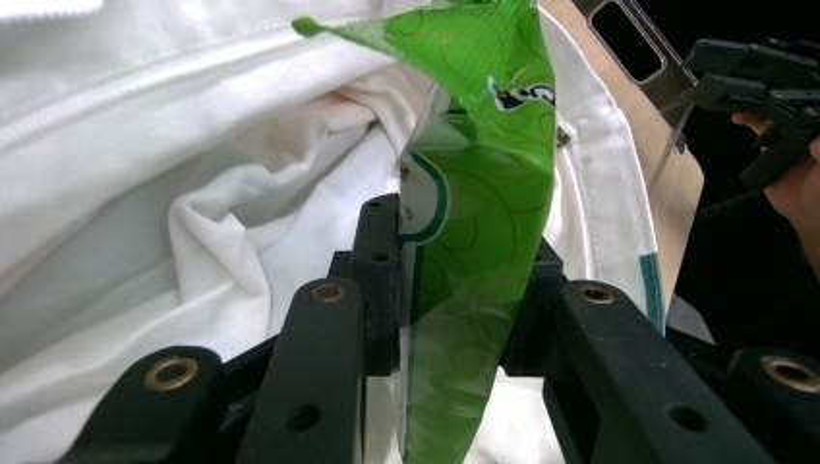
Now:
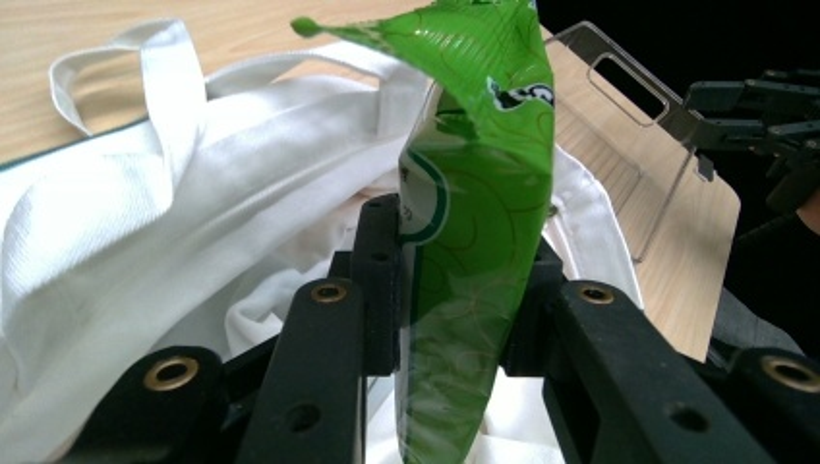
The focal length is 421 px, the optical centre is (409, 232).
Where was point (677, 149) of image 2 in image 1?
[656, 118]
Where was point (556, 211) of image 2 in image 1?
[566, 142]
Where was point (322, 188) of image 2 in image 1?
[307, 66]
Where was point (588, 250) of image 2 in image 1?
[599, 186]
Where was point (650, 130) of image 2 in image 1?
[637, 91]
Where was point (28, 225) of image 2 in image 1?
out of view
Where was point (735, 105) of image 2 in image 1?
[736, 69]
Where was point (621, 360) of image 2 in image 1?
on the gripper
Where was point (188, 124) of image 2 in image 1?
out of view
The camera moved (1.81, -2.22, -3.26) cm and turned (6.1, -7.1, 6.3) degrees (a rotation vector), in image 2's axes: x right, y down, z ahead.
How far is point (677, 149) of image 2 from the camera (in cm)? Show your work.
Same point in image 1: (656, 118)
Lens distortion: small
With the camera's turn undone = (656, 118) rotated by (-6.1, 7.1, -6.3) degrees = (711, 127)
Shift in x = 711 - 677 = 34 px
Pixels from centre = 711 - 409 = 302 px
Depth = (focal length * move right - pixels from centre * move ahead) / shift = (421 * 1.81 - 302 * (-3.26)) / 34 = (762.01 - (-984.52)) / 34 = 1746.53 / 34 = 51.4 cm
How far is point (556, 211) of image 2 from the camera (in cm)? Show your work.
Same point in image 1: (566, 142)
Lens distortion: small
With the camera's turn undone = (566, 142) rotated by (-6.1, 7.1, -6.3) degrees = (616, 164)
Shift in x = 616 - 556 = 60 px
Pixels from centre = 616 - 409 = 207 px
Depth = (focal length * move right - pixels from centre * move ahead) / shift = (421 * 1.81 - 207 * (-3.26)) / 60 = (762.01 - (-674.82)) / 60 = 1436.83 / 60 = 23.9 cm
